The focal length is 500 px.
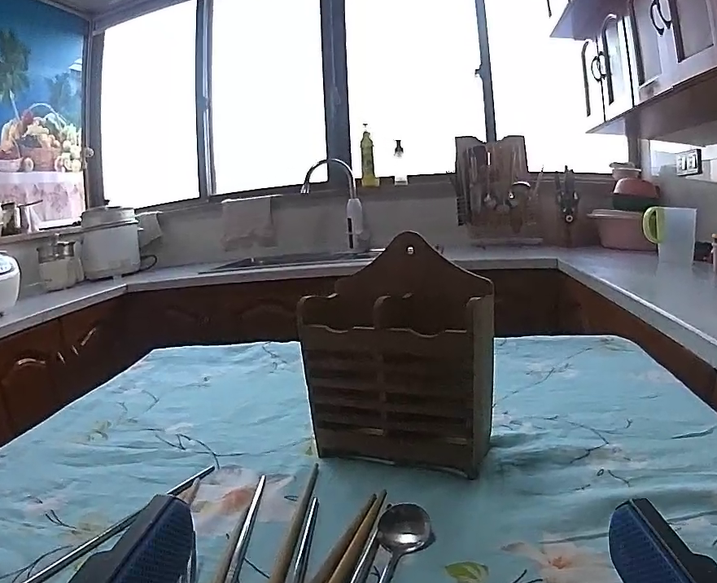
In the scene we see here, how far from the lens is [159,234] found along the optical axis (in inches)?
85.01

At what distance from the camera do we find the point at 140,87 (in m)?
2.393

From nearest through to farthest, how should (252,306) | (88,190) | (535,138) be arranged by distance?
(252,306)
(535,138)
(88,190)

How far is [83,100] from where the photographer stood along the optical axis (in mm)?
2307

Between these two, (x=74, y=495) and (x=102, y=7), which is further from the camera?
(x=102, y=7)

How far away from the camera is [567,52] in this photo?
1.808m

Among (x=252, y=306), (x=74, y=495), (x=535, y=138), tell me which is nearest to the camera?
(x=74, y=495)

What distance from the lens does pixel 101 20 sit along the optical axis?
7.697 feet

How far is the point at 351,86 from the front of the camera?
6.835ft

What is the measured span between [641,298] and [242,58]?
2153 mm

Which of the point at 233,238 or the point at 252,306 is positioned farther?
the point at 233,238

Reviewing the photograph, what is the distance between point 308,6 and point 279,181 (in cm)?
87.9

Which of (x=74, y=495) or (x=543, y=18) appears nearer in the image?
(x=74, y=495)

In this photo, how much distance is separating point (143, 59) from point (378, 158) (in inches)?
59.16

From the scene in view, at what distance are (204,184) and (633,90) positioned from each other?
1.869 metres

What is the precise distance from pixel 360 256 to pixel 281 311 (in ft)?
1.197

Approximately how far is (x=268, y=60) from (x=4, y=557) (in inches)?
90.44

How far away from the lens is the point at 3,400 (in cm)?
111.8

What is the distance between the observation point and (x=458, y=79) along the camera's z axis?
6.405ft

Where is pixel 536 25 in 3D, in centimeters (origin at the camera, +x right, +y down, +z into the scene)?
(72.6, -115.9, 183.1)

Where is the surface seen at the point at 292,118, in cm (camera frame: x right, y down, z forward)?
(-30.8, -79.4, 219.2)

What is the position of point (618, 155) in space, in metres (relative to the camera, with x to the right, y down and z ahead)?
(1.036, -0.577, 1.786)

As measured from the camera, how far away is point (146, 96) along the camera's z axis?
2.390m
